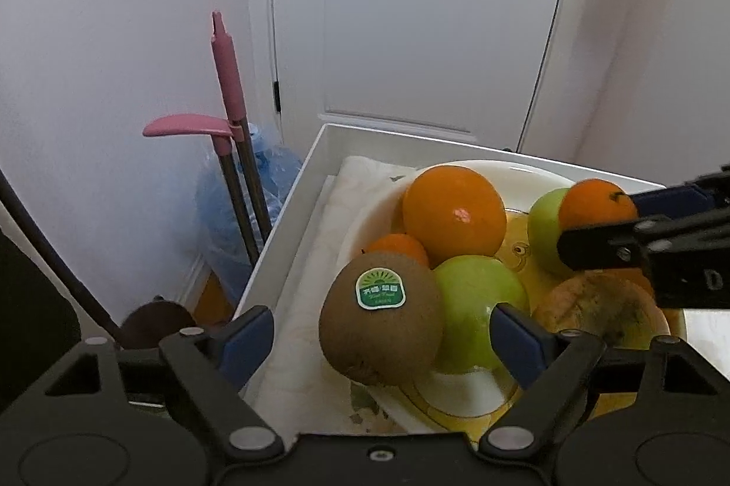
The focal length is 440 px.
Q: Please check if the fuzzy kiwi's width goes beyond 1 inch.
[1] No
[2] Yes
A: [2]
